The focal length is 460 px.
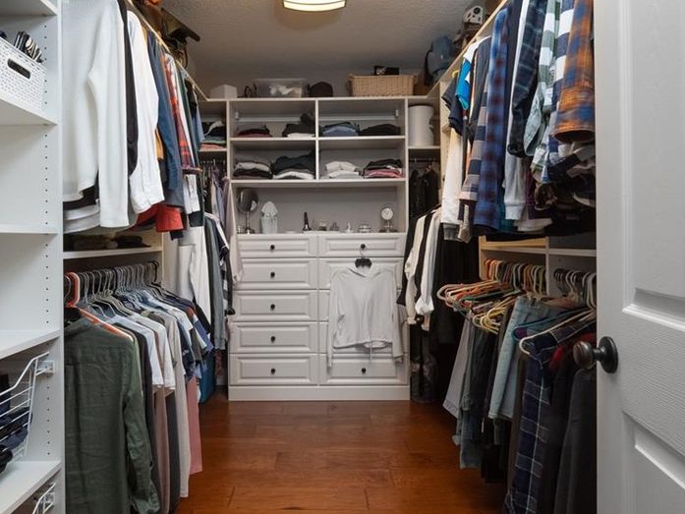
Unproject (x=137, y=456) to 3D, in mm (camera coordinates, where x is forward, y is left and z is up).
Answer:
(1286, 581, -561)

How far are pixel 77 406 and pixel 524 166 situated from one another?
1415 millimetres

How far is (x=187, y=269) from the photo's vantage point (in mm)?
2311

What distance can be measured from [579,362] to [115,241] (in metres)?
1.65

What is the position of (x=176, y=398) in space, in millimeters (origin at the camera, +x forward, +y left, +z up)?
(1627, 594, -502)

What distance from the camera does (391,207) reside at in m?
3.52

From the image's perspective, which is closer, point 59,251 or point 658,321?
point 658,321

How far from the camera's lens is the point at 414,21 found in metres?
2.70

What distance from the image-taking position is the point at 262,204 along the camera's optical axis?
137 inches

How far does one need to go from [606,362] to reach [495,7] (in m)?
1.72

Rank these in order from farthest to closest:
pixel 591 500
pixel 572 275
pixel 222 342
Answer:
1. pixel 222 342
2. pixel 572 275
3. pixel 591 500

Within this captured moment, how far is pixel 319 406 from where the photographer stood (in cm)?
301

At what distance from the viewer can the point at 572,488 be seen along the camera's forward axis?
1.14 meters

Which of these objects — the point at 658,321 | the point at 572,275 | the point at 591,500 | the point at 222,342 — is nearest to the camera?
the point at 658,321

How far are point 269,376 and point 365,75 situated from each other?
2246mm

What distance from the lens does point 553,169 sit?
1.04m

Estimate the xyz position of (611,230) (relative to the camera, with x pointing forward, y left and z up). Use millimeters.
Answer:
(863, -482, 49)

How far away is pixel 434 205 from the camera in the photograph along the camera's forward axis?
329 cm

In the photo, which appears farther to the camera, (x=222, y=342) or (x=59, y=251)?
(x=222, y=342)

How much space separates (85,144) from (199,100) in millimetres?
1920

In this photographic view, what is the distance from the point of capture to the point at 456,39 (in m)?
2.57

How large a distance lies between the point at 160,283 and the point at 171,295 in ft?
0.64

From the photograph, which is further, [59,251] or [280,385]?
[280,385]
